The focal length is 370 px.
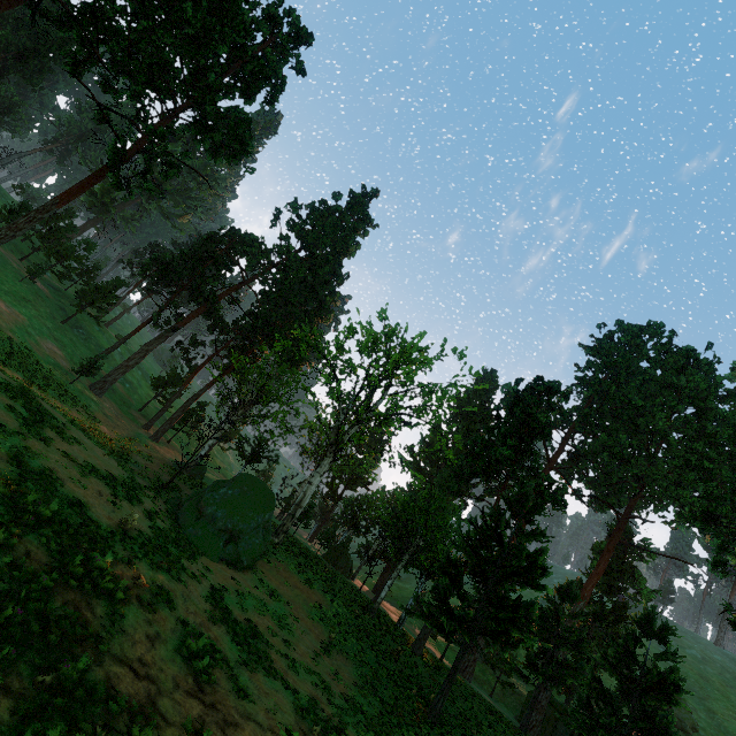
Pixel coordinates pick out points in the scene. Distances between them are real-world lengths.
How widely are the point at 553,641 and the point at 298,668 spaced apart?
24.5 metres

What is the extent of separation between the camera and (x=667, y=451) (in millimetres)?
40031

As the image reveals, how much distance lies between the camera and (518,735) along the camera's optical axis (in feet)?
78.9

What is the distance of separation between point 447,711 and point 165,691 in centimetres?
2045

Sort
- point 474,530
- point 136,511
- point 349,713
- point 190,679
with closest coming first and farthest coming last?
point 190,679 → point 349,713 → point 136,511 → point 474,530

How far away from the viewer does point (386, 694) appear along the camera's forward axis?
19.5m

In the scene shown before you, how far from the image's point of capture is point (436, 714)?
19484 mm

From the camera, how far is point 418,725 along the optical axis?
59.9ft

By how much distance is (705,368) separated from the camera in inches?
1719

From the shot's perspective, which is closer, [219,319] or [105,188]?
[219,319]

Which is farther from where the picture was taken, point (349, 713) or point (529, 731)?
point (529, 731)

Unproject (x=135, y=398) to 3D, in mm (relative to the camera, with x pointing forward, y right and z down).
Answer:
(47812, -30256, 3959)

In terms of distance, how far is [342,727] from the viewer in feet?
46.6

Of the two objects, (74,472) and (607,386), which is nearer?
(74,472)

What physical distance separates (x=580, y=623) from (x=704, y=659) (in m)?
49.4

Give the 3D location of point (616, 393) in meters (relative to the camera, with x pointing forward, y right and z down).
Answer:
(49.19, 33.28, 3.46)

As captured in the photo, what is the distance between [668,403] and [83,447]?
53690 mm

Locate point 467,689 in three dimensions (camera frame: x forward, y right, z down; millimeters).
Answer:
(25531, 6901, 22300)

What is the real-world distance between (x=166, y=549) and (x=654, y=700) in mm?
28058

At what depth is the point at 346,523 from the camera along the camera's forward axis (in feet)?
161

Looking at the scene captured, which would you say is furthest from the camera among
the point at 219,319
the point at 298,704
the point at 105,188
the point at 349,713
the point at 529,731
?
the point at 105,188

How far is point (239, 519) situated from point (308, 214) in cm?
3572

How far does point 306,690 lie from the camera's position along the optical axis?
15008 millimetres
